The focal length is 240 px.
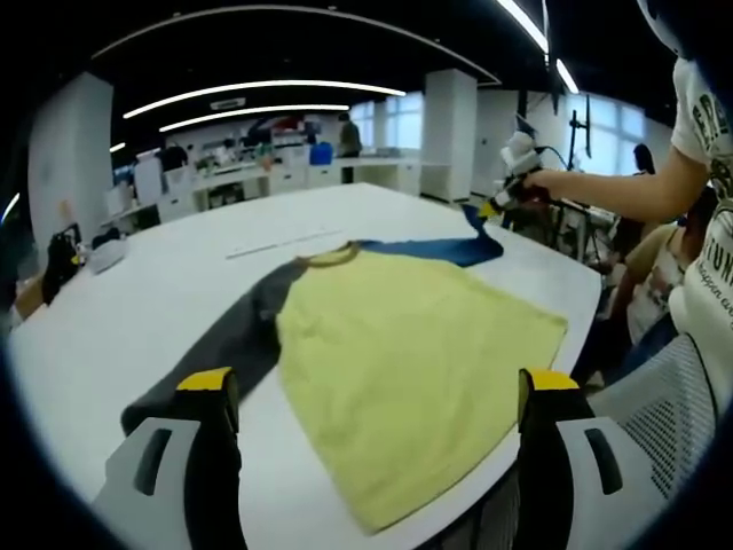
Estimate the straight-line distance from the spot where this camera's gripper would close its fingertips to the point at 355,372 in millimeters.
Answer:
131

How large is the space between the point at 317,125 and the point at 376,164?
11.396ft

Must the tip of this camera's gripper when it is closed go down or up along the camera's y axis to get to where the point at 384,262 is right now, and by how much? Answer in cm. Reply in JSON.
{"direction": "up", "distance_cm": 6.5}

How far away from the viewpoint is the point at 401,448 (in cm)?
16.6

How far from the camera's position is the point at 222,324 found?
11.24 inches

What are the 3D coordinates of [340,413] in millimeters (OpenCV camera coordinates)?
(-33, 133, 197)

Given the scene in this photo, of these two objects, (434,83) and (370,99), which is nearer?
(434,83)

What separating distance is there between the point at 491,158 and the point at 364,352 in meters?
4.894

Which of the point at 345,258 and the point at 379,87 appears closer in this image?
the point at 345,258

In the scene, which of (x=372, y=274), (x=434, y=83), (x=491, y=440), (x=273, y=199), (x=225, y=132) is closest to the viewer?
(x=491, y=440)

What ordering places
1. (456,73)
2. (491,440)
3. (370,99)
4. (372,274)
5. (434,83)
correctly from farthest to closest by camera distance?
(370,99), (434,83), (456,73), (372,274), (491,440)

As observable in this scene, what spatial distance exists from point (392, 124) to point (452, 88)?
1.949m

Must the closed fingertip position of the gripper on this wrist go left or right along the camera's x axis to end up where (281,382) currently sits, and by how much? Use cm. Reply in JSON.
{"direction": "left", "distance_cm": 9.8}

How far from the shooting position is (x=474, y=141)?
3.887m

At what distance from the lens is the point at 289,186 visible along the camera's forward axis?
2.344 metres

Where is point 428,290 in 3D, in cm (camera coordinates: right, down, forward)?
(8.4, 3.2, 38.1)

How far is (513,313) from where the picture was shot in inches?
12.78

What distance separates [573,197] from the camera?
0.312 m

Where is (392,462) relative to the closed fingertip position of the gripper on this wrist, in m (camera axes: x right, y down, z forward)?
(0.016, 0.107, 0.030)

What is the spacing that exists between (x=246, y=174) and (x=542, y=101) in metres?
4.835

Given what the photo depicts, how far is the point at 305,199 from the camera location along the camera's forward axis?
943 millimetres

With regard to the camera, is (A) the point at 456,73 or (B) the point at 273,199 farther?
(A) the point at 456,73

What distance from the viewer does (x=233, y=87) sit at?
3.167 meters

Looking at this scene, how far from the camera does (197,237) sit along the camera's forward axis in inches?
23.59

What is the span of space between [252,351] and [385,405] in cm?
16.7

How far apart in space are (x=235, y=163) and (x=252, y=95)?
1.750m

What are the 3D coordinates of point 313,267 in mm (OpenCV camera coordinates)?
(-115, -5, 434)
